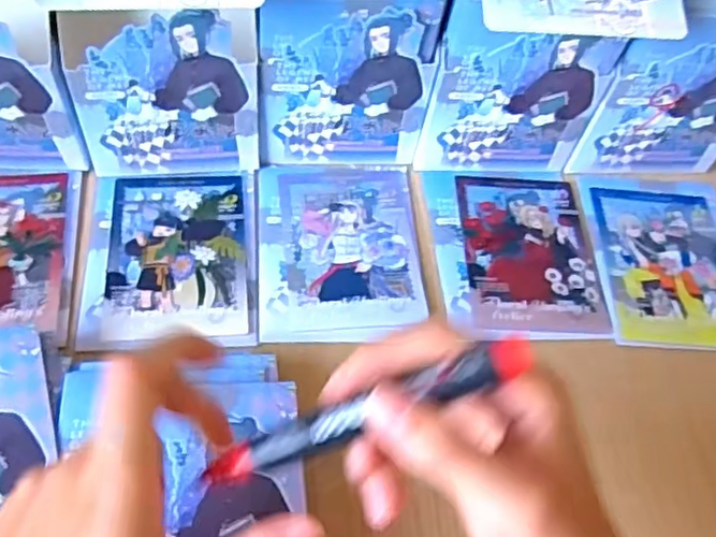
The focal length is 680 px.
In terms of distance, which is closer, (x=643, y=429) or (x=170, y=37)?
(x=170, y=37)

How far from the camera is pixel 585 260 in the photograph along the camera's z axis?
48.0cm

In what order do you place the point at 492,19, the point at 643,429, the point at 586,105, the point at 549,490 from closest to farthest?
the point at 549,490 < the point at 492,19 < the point at 643,429 < the point at 586,105

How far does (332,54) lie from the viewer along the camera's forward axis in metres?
0.42

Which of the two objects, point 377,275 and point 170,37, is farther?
point 377,275

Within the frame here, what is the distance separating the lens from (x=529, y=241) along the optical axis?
1.590 ft

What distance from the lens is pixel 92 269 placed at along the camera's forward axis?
43.2cm

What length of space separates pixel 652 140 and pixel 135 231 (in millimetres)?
374

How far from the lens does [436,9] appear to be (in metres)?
0.41

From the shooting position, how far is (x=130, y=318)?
41.6 centimetres

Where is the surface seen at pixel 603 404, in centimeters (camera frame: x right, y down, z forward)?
(15.5, 8.6, 43.4)

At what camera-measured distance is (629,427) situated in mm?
428

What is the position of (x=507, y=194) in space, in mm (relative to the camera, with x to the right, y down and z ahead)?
(110, -55, 507)

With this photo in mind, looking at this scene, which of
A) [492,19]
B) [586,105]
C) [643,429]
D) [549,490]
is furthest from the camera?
[586,105]

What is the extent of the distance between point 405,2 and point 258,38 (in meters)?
0.09

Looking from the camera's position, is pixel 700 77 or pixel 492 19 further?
pixel 700 77

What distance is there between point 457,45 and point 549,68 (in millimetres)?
63

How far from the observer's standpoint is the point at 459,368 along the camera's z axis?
0.23 m

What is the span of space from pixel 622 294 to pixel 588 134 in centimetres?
11.9

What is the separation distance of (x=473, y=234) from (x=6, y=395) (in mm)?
313

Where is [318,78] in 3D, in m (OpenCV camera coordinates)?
(-0.026, -0.122, 0.435)

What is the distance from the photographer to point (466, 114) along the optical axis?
46.7 centimetres

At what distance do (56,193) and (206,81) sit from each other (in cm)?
13.9
